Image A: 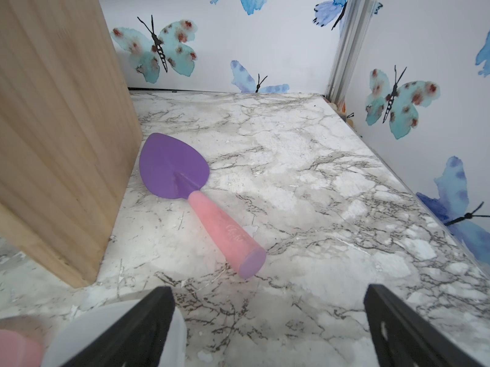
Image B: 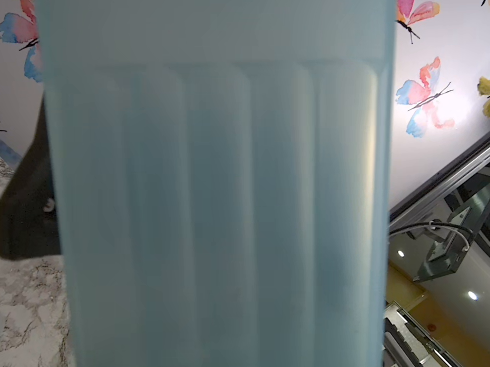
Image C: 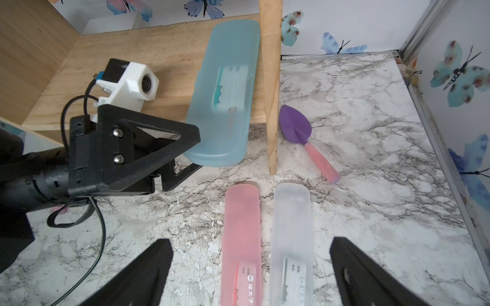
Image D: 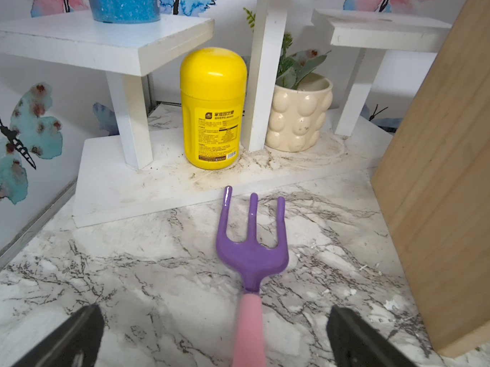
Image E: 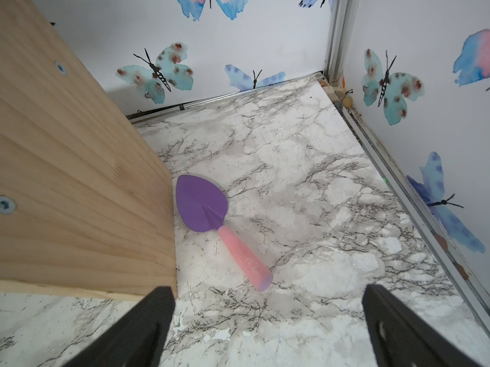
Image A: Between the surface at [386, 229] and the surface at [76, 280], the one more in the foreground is the surface at [76, 280].
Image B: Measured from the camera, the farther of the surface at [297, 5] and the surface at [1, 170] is the surface at [1, 170].
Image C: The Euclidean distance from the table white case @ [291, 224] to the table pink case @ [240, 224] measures 10.1 centimetres.
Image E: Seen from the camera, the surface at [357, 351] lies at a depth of 22.2 centimetres.
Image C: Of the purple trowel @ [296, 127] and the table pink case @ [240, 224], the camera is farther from the purple trowel.
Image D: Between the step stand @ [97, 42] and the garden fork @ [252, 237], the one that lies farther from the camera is the garden fork.
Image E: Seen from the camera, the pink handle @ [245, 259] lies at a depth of 26.0 centimetres.
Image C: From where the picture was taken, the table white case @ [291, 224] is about 33.7 centimetres away.
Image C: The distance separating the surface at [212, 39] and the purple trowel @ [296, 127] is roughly 27.2 centimetres.
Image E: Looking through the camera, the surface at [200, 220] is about 32.6 centimetres away.
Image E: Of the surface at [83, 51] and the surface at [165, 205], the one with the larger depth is the surface at [83, 51].
